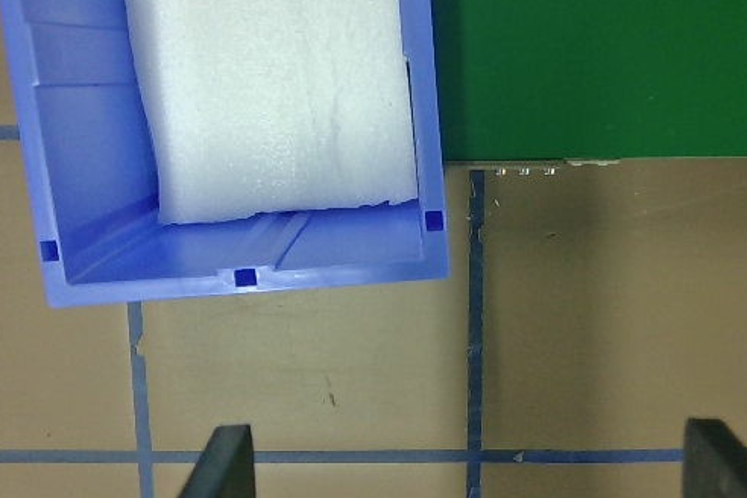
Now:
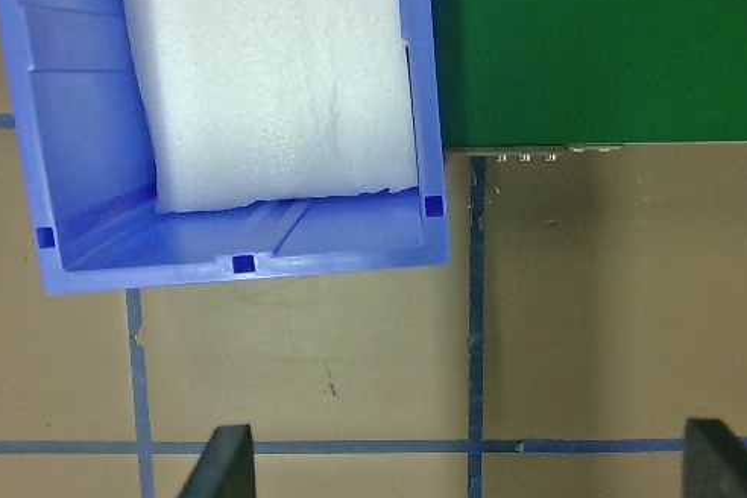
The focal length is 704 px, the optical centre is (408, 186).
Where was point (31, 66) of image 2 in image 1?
[36, 81]
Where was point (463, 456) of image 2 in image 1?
[463, 465]
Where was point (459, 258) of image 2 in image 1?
[458, 270]
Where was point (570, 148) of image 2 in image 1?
[568, 162]
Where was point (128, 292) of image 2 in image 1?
[129, 304]
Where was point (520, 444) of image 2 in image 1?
[518, 454]
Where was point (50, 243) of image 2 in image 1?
[54, 257]
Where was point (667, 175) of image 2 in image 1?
[664, 188]
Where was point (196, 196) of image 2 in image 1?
[198, 208]
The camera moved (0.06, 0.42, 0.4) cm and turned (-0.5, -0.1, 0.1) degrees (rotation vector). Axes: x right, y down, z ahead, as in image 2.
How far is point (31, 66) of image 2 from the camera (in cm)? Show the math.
In image 1: (36, 81)
Lens distortion: small
With the camera's turn undone = (36, 81) rotated by (0.5, 0.1, -0.1) degrees = (37, 75)
Parallax in y = 75 - 66 = 9 px, too small to triangulate
Depth by eye: about 32.6 cm
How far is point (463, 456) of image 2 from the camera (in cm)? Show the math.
In image 1: (463, 465)
Lens distortion: small
With the camera's turn undone = (463, 465) rotated by (0.5, 0.1, -0.1) degrees = (465, 458)
Parallax in x = 465 - 463 = 2 px, too small to triangulate
Depth by eye: about 50.6 cm
